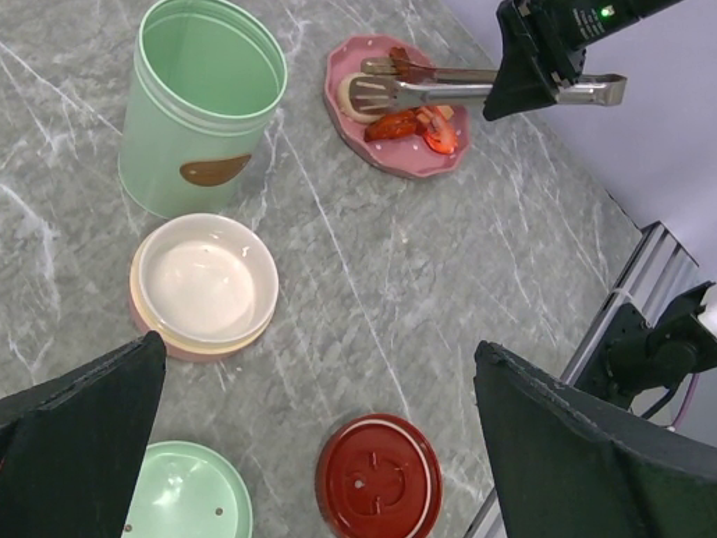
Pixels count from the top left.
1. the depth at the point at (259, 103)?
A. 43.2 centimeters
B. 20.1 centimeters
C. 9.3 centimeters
A.
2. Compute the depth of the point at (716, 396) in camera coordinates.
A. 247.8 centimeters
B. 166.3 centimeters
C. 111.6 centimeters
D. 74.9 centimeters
D.
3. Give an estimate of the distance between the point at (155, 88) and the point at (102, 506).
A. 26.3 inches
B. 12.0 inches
B.
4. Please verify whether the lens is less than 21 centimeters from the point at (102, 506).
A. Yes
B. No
A.
